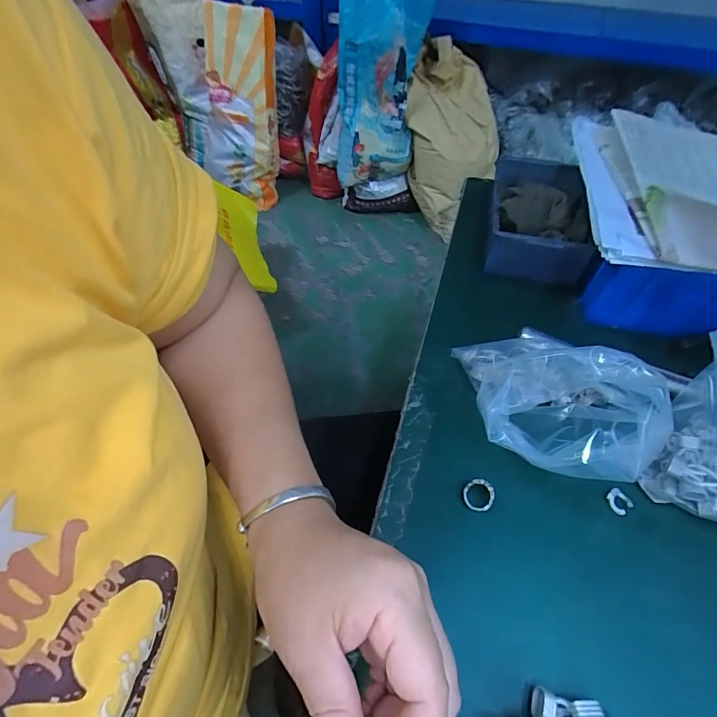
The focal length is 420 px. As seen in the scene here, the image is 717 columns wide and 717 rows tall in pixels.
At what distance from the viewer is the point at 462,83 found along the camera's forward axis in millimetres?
1510

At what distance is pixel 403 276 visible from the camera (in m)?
1.489

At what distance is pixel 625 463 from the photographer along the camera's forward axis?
264 millimetres

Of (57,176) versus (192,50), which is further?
(192,50)

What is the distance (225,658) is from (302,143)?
6.848ft

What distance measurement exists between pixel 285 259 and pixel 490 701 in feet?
5.061

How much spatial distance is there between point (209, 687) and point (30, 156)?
301 mm

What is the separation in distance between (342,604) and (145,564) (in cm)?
8.0

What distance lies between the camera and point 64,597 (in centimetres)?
14.4

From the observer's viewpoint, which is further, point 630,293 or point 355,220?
point 355,220

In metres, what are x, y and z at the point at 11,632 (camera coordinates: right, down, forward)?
(-0.113, 0.089, 0.137)

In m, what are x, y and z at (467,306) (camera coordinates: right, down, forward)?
(0.105, -0.051, 0.409)

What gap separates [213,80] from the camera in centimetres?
188.7

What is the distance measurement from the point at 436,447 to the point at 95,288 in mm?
243

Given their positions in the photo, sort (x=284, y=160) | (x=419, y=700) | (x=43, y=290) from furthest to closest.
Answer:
(x=284, y=160) → (x=419, y=700) → (x=43, y=290)

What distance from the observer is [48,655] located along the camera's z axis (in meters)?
0.144

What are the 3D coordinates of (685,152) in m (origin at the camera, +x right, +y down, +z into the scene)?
(0.284, -0.179, 0.366)

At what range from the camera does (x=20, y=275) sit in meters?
0.125

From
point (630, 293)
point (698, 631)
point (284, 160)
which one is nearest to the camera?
point (698, 631)

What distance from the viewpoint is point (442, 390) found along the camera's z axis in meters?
0.349

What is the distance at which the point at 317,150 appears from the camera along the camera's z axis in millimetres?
1908

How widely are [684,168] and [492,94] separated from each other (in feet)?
4.672
